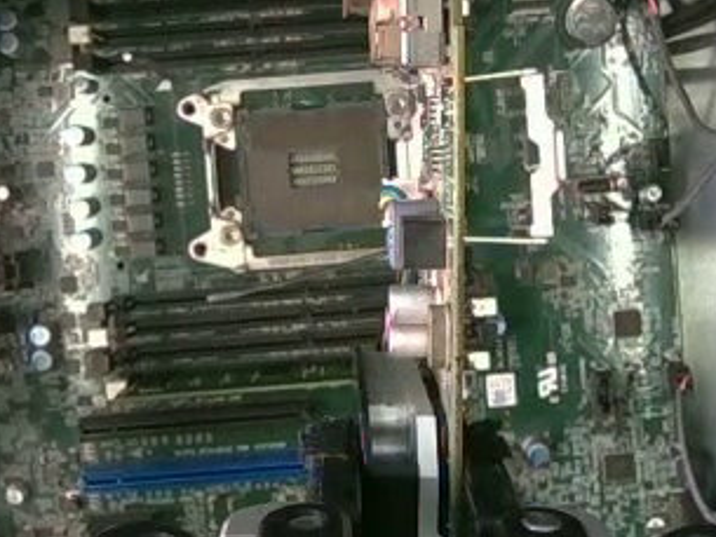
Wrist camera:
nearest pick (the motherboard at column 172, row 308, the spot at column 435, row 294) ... The spot at column 435, row 294
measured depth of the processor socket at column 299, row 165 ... 0.364 m
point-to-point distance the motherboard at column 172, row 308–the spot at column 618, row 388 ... 0.182 m
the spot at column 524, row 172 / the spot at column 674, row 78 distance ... 0.068 m
